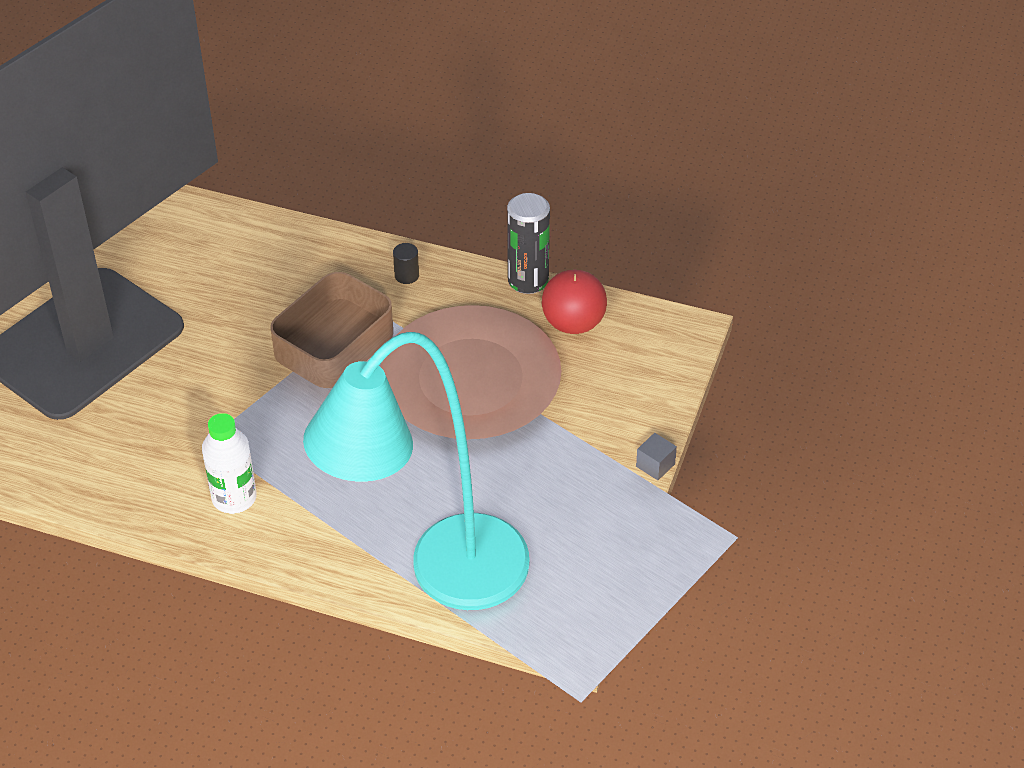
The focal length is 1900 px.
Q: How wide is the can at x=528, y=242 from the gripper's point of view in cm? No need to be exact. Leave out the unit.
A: 5
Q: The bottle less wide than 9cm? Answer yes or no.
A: yes
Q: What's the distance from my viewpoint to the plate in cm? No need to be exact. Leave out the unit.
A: 236
